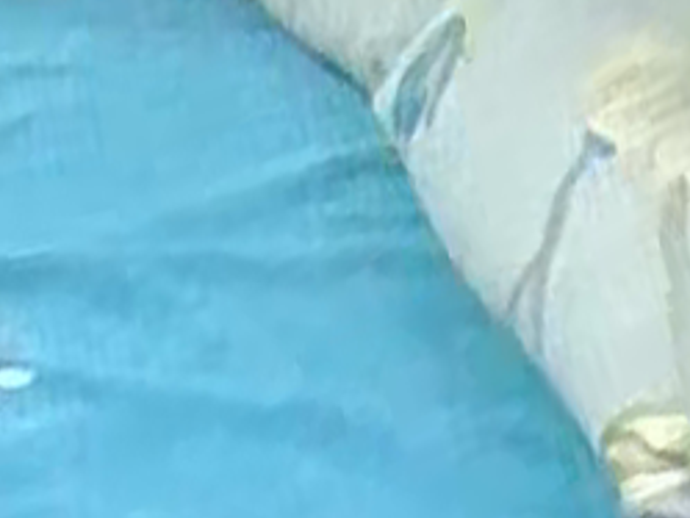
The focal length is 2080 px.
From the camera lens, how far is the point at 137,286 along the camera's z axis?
1.172 meters

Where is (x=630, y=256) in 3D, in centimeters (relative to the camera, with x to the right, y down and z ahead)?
(13.4, -0.1, 97.4)

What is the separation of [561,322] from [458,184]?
0.178m

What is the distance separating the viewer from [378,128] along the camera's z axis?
1292mm

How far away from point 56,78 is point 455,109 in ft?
1.381

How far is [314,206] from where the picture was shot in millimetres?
1257

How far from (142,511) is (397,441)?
156mm

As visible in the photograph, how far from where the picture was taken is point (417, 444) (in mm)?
981

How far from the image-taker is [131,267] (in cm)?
119.3

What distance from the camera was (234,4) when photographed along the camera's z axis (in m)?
1.583

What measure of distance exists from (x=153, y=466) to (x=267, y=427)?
6.5cm

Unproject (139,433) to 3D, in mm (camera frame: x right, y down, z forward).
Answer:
(-90, 77, 925)

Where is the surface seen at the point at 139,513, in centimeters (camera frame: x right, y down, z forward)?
(-8.5, 10.5, 87.3)

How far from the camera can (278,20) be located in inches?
58.98

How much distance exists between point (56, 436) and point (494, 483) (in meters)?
0.195

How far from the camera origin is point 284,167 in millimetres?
1306

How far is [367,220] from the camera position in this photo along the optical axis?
1.255 metres
